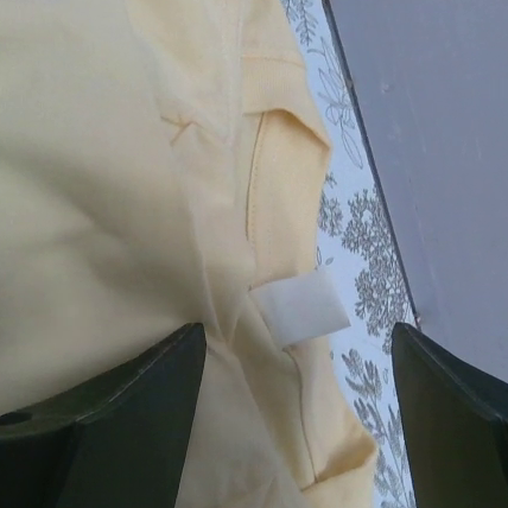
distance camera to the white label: 18 cm.
